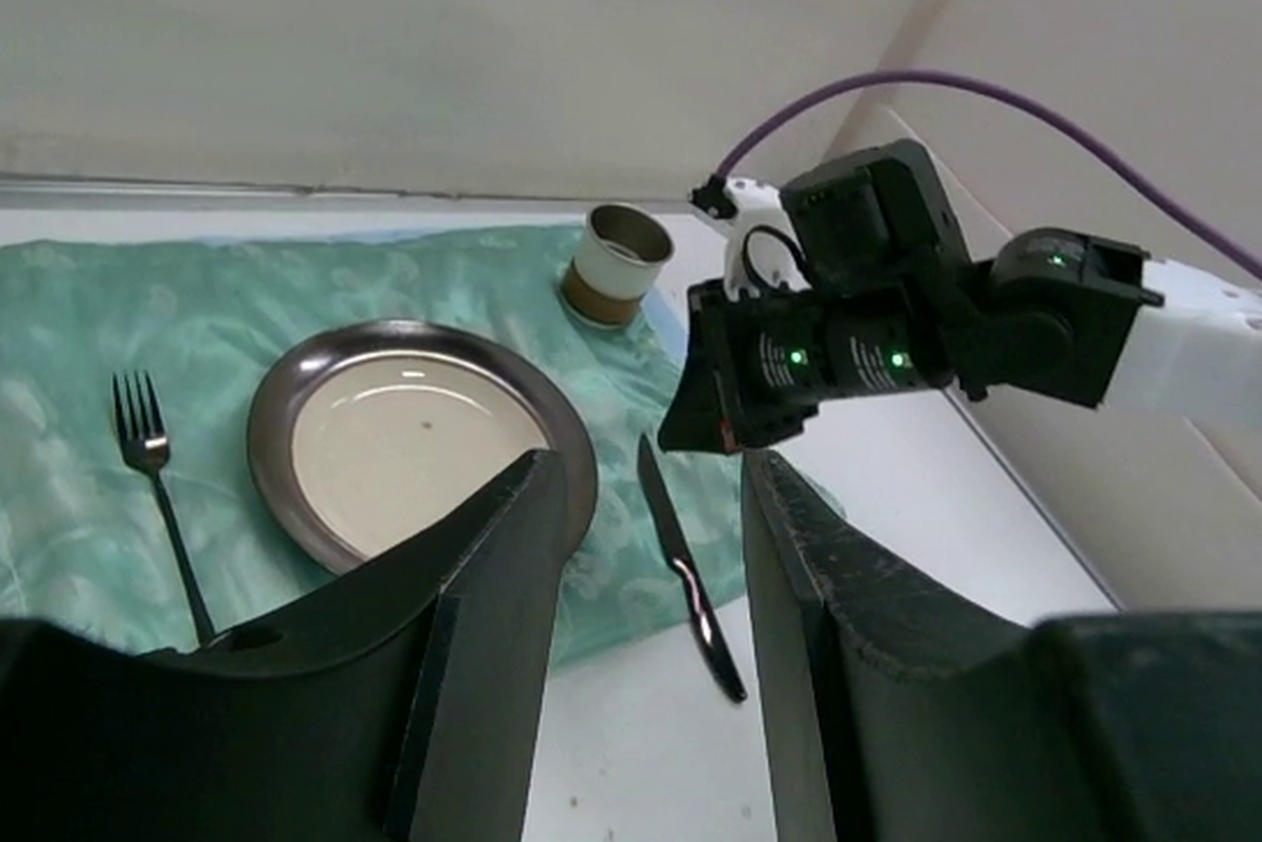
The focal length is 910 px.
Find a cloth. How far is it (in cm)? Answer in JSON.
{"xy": [47, 527], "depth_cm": 45.4}
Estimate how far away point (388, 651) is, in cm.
6.8
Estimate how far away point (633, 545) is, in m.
0.61
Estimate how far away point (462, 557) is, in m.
0.10
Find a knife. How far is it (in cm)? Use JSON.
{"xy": [667, 527], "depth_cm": 63.4}
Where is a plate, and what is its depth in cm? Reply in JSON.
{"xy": [381, 423], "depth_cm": 58.8}
